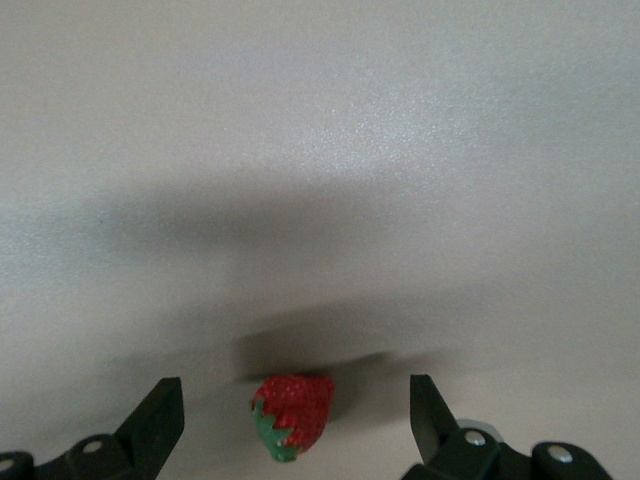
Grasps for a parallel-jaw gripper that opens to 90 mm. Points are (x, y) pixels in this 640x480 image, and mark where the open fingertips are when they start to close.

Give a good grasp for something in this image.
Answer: [[228, 395], [356, 403]]

